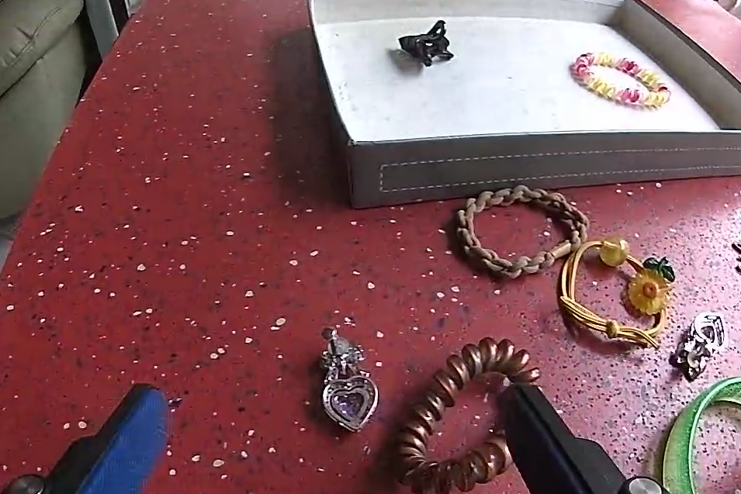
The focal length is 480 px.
Q1. Someone ordered these by distance from the lens, farthest first: the silver heart pendant, then the black hair clip. Is that wrong or correct?
A1. wrong

Q2. If the camera fired its flash, would the silver heart pendant catch less of that light than the black hair clip?
A2. no

